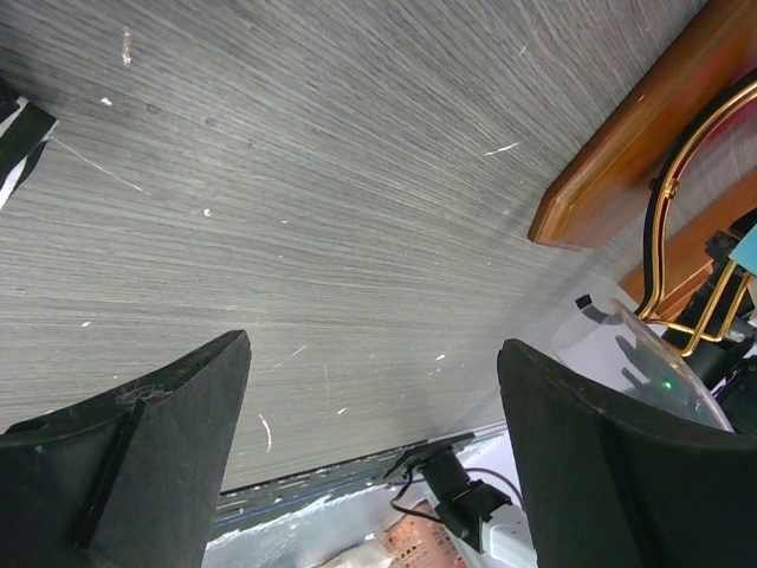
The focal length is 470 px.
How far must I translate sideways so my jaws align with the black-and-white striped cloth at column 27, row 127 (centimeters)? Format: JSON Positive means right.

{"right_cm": -9}

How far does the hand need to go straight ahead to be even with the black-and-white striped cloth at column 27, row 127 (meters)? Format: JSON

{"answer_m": 0.03}

